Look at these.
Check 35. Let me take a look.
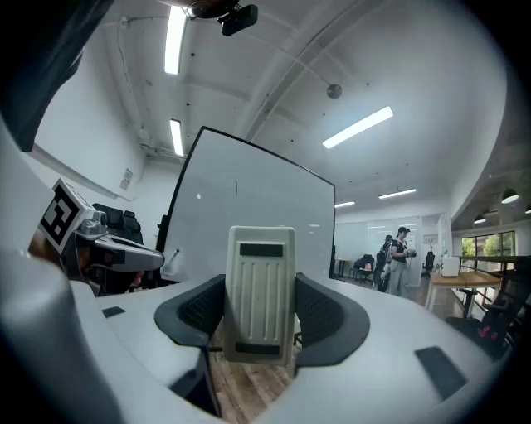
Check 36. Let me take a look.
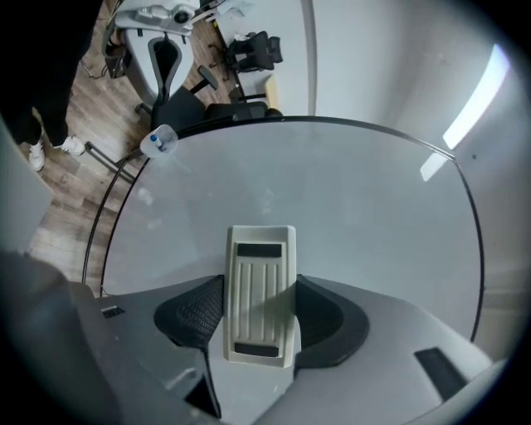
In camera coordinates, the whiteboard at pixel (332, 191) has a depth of 0.15 m.
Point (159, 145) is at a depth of 0.26 m.
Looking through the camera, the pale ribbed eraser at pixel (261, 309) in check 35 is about 0.07 m away.
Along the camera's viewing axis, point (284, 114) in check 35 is 2.47 m out.
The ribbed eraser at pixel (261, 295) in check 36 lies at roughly 0.08 m from the camera.
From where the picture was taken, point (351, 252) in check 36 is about 0.12 m away.
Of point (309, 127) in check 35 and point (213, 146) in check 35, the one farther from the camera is point (309, 127) in check 35.
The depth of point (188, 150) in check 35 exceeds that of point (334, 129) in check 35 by 0.79 m.
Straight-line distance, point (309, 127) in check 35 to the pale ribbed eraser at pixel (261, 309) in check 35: 3.52 m.
